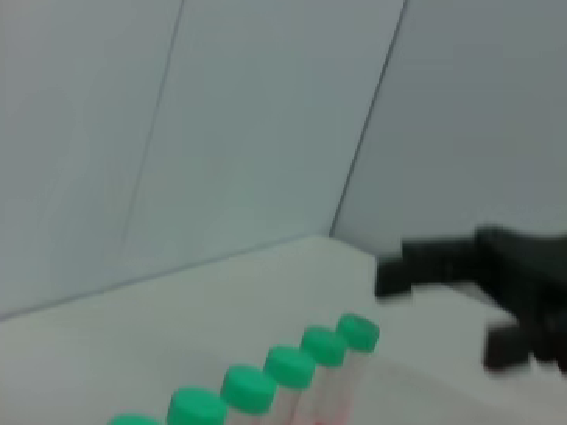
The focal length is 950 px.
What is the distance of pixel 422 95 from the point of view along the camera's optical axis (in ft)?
3.276

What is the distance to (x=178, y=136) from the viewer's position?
0.720 metres

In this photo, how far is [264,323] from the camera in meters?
0.758

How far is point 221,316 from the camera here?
741 mm

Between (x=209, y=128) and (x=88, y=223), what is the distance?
14.3 cm

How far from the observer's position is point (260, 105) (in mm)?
813

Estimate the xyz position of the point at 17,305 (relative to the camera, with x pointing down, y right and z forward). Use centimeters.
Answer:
(6.3, -17.9, 62.9)

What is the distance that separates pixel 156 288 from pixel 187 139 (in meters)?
0.124

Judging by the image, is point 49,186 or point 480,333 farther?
point 480,333

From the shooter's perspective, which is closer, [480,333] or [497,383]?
[497,383]

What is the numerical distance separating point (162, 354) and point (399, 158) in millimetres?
452

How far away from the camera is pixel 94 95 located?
24.13 inches

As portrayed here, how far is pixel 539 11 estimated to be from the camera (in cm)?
93.8

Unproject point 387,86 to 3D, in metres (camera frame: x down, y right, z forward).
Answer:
(-0.132, 0.107, 1.014)

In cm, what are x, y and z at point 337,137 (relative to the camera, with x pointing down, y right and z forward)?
(-7.6, 5.4, 97.8)

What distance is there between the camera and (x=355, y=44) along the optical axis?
3.036ft

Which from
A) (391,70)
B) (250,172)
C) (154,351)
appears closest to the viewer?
(154,351)

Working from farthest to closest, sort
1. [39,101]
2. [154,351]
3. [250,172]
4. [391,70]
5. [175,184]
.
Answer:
[391,70] → [250,172] → [175,184] → [154,351] → [39,101]

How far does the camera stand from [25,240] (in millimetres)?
609

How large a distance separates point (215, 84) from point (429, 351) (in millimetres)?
289

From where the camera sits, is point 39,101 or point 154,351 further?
point 154,351

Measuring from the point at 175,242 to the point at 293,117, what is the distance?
0.579 feet

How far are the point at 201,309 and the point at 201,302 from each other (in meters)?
0.011
